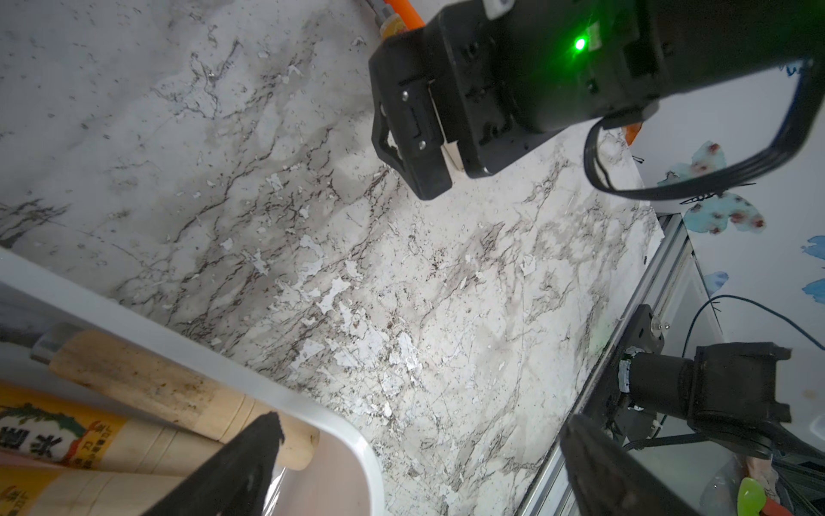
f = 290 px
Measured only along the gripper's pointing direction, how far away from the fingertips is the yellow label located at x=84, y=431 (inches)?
0.9
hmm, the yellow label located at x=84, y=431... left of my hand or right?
left
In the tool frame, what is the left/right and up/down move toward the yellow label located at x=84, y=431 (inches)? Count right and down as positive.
(-5.9, 1.4)
